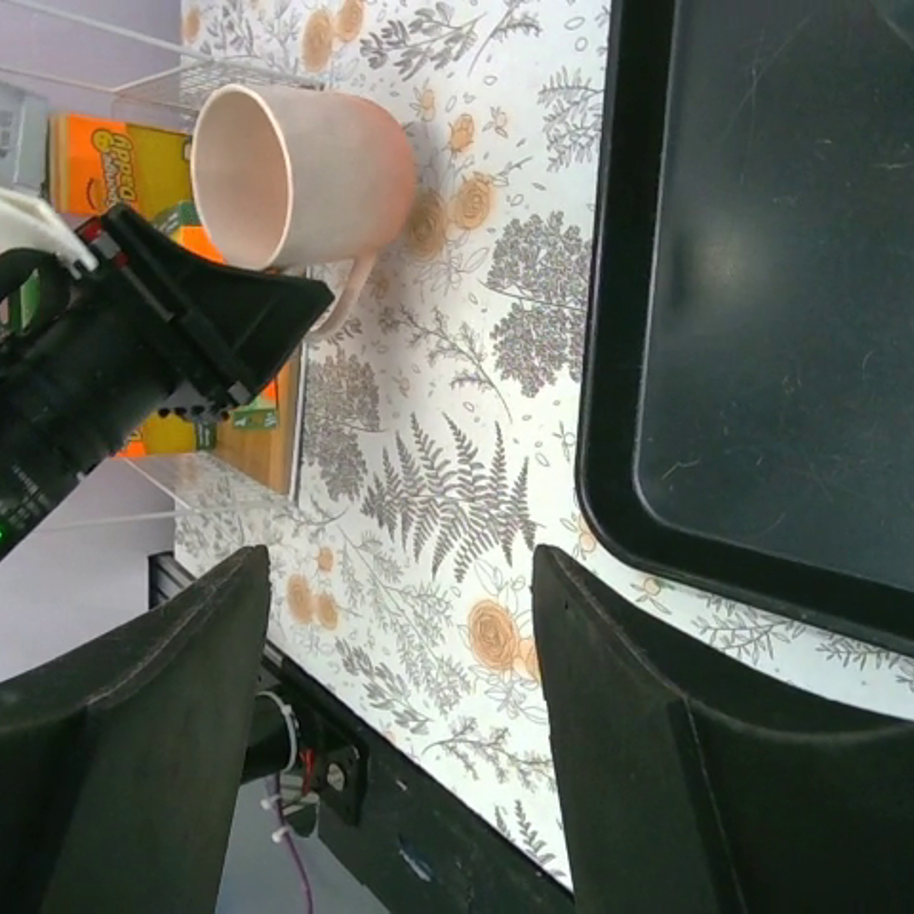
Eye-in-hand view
Since the black tray near (796, 419) won't move, the mug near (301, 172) must go to the right in the image to meet it.
Vertical direction in the photo, the mug to the black tray near (796, 419): down.
